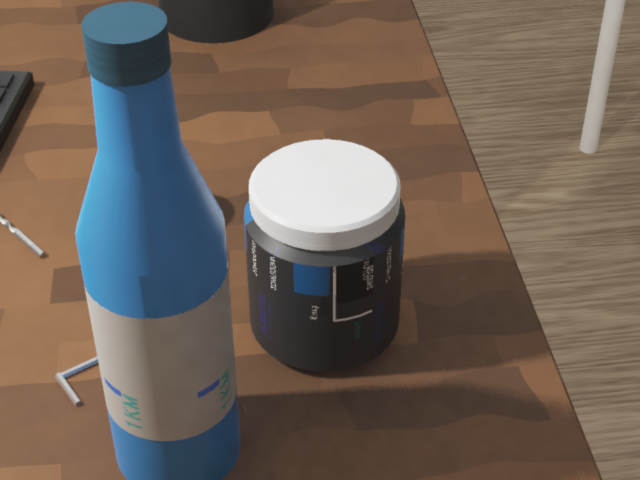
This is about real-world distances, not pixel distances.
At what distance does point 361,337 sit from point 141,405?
0.424ft

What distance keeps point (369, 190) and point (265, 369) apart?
11.3 cm

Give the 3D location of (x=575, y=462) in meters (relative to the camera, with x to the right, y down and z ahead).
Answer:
(0.122, 0.106, 0.538)

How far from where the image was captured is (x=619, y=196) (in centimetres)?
175.8

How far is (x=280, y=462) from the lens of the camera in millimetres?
538

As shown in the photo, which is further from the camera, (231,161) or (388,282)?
(231,161)

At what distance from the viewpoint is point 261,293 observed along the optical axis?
0.561 m

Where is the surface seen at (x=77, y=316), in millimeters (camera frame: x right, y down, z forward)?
(-132, 42, 615)

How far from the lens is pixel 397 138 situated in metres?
0.743

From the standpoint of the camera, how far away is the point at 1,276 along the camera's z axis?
640 millimetres

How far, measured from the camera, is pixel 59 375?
57.7cm

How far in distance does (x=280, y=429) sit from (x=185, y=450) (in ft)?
0.213

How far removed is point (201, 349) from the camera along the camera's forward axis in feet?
1.541

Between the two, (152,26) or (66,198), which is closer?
(152,26)

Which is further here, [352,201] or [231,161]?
[231,161]

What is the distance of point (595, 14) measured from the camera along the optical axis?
2.199 metres

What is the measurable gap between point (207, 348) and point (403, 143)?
30.5 cm

